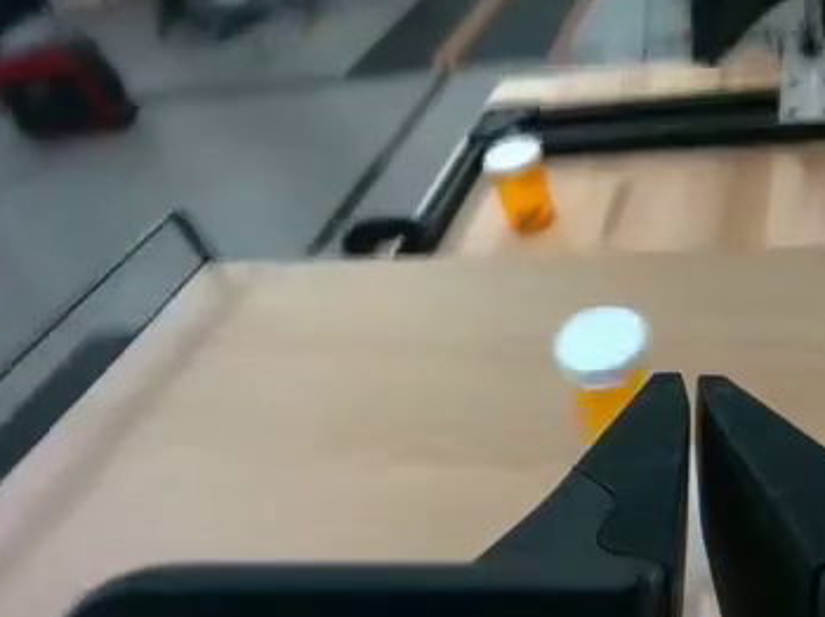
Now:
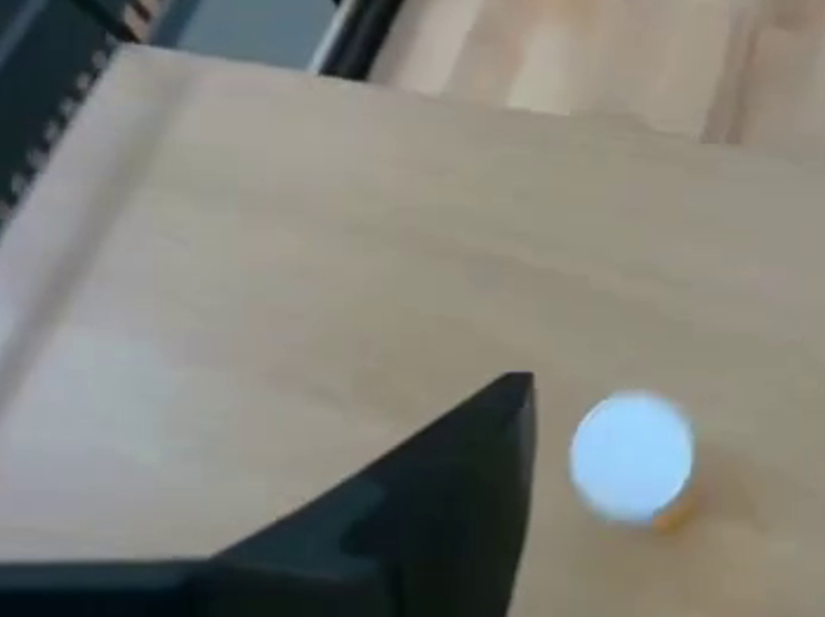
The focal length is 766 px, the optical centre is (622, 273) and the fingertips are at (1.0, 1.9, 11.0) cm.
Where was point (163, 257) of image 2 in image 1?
[220, 391]
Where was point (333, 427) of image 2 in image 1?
[390, 477]
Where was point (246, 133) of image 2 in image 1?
[297, 305]
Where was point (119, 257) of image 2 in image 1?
[179, 397]
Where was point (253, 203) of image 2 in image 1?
[301, 347]
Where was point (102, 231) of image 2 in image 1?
[167, 383]
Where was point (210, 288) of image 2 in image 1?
[261, 404]
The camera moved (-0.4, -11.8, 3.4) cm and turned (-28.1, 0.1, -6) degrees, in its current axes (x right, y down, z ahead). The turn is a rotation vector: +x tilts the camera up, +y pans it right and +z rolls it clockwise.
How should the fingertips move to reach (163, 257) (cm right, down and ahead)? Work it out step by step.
Same point in image 1: (220, 391)
Lens distortion: small
Corrected for the turn = (220, 391) rotated by (28.1, -0.1, 6) degrees = (203, -43)
Parallax in y = -43 − 257 = -300 px
Pixels from centre = -43 − 273 = -316 px
Depth = (focal length × move down − pixels from centre × move ahead) ÷ parallax = (766 × (-11.8) − (-316) × 3.4) ÷ (-300) = (-9038.8 − (-1074.4)) ÷ (-300) = -7964.4 ÷ (-300) = 26.5 cm
Right of the camera ≈ -16.0 cm
Down from the camera ≈ -0.5 cm
Offset = (right, down, depth) − fingertips = (-16.0, -0.5, 26.5) − (1.0, 1.9, 11.0) = (-17.0, -2.4, 15.5) cm
If I closed now, would that point be between the fingertips? no
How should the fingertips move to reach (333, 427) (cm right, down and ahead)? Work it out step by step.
Same point in image 1: (390, 477)
Lens distortion: small
Corrected for the turn = (390, 477) rotated by (28.1, -0.1, 6) degrees = (388, 68)
Parallax in y = 68 − 427 = -359 px
Pixels from centre = 68 − 273 = -205 px
Depth = (focal length × move down − pixels from centre × move ahead) ÷ parallax = (766 × (-11.8) − (-205) × 3.4) ÷ (-359) = (-9038.8 − (-697)) ÷ (-359) = -8341.8 ÷ (-359) = 23.2 cm
Right of the camera = (x − centre x) × depth ÷ focal length = (333 − 622) × 23.2 ÷ 766 = -8.8 cm
Down from the camera = (y − centre y) × depth ÷ focal length = (427 − 273) × 23.2 ÷ 766 = 4.7 cm
Offset = (right, down, depth) − fingertips = (-8.8, 4.7, 23.2) − (1.0, 1.9, 11.0) = (-9.8, 2.8, 12.2) cm
If I closed now, would that point be between the fingertips? no
